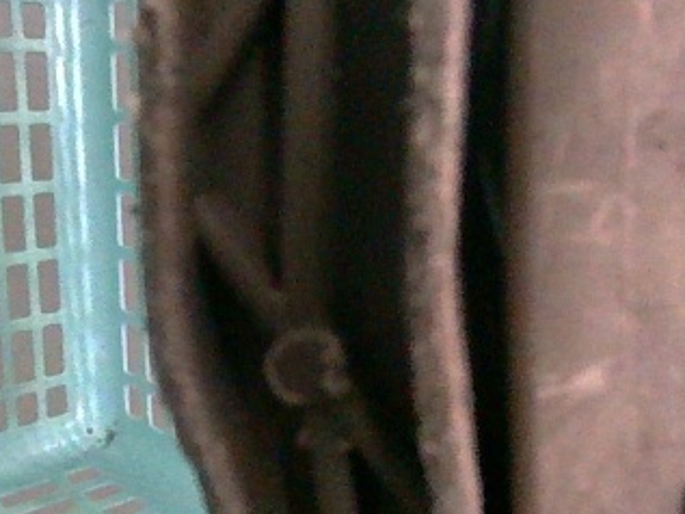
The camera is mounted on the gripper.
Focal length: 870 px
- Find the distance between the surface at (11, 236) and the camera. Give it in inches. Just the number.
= 13.0
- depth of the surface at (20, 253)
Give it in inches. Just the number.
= 13.1
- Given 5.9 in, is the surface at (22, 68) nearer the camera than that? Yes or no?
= No.
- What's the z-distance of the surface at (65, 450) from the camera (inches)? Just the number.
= 14.0
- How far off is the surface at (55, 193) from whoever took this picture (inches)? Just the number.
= 13.3
